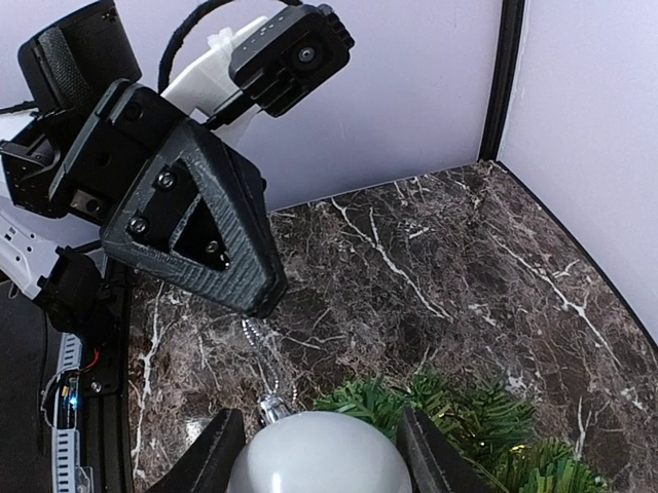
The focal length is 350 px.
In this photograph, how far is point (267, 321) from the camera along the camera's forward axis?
1.451 ft

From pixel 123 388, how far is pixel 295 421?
41.9cm

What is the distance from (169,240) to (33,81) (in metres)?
0.13

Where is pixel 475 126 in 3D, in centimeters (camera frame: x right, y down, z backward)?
(31.9, -24.6, -64.5)

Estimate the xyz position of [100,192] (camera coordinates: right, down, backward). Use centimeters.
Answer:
(-9.3, -2.3, -12.8)

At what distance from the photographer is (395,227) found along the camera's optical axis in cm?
53.8

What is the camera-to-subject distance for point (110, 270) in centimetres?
52.0

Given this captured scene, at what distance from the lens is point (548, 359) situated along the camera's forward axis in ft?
1.19

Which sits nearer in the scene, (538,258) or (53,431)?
(53,431)

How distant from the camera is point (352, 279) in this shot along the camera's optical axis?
1.571 feet

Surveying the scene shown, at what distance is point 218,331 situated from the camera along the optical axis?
438mm

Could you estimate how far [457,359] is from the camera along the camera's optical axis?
38.2 cm

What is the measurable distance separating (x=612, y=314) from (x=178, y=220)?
1.821 feet

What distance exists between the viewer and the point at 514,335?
392 millimetres

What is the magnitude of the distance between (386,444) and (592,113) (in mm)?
578

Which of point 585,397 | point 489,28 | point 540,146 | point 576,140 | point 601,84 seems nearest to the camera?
point 585,397

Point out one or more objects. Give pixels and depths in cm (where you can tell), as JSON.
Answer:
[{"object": "glossy white round bauble", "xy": [317, 461], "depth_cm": 6.6}, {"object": "thin silver cord", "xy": [276, 383]}]

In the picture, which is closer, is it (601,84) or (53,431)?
(53,431)
